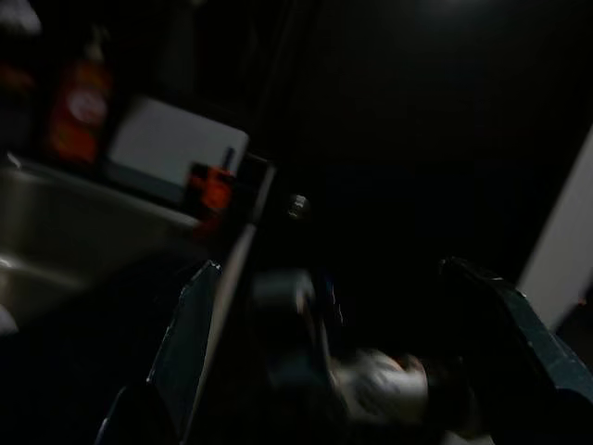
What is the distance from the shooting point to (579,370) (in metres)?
0.063

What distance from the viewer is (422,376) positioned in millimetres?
299

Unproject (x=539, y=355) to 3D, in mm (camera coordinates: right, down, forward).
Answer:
(42, 24, 67)

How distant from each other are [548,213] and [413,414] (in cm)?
81.9

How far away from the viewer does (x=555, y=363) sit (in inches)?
2.55

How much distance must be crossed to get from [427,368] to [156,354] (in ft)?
0.962

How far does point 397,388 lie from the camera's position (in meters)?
0.290

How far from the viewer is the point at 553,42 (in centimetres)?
87.6

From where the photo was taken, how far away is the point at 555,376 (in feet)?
0.205

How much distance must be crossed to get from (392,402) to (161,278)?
0.862 ft

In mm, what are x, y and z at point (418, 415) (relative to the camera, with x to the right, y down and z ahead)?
(89, 150, 288)

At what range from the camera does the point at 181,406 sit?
70 mm

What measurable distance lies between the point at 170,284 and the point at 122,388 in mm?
25

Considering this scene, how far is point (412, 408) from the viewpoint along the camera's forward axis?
0.288 meters

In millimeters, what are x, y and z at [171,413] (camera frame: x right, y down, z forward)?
(-23, 34, 65)

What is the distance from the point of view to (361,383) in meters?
0.285

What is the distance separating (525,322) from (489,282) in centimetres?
1.3
